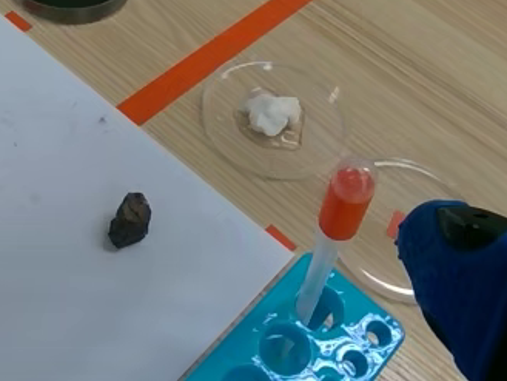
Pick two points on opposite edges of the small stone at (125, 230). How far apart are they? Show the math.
Actual size ≈ 3.1 cm
Endpoints: (115, 249), (146, 197)
Apparent size = √((146 − 115)² + (249 − 197)²) = 61 px
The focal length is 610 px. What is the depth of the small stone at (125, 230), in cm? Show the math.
Depth = focal length × actual size / apparent size = 610 × 3.1 / 61 = 31.0 cm
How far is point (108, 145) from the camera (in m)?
0.346
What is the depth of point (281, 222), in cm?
33.7
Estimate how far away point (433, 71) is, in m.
0.418
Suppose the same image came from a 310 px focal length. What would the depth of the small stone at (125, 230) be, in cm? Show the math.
Depth = focal length × actual size / apparent size = 310 × 3.1 / 61 = 15.8 cm
